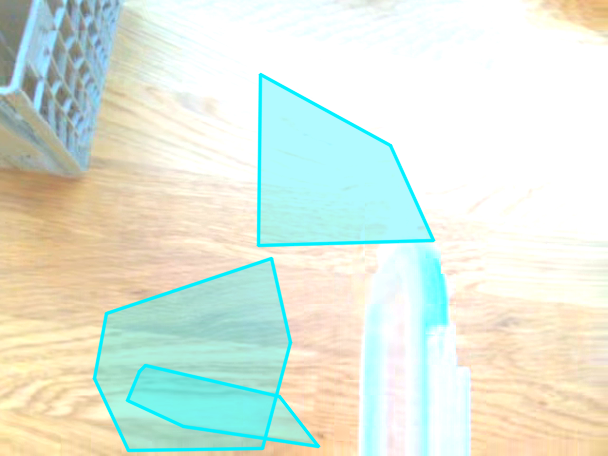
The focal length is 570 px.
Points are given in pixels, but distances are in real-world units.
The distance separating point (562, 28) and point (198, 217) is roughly 29 cm.
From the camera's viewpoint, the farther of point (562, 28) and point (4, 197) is point (562, 28).
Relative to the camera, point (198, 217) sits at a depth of 35 cm.
